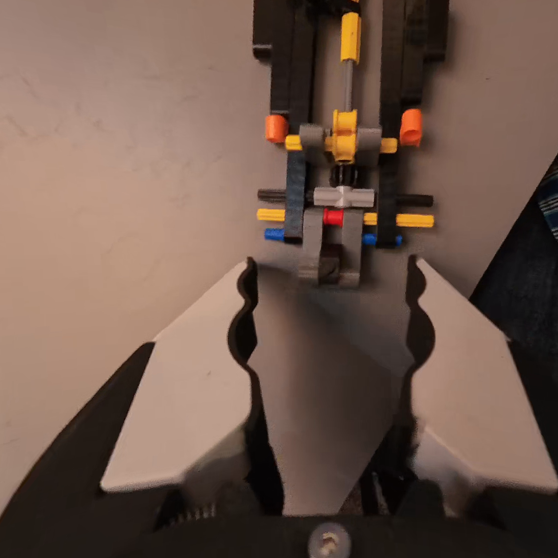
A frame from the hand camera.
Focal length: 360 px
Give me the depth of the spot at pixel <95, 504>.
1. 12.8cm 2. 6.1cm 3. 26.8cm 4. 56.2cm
2
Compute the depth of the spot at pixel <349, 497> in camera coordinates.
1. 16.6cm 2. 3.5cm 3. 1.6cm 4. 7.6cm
1
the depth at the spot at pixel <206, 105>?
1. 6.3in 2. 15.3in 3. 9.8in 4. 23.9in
1
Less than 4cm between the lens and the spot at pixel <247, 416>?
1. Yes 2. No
2
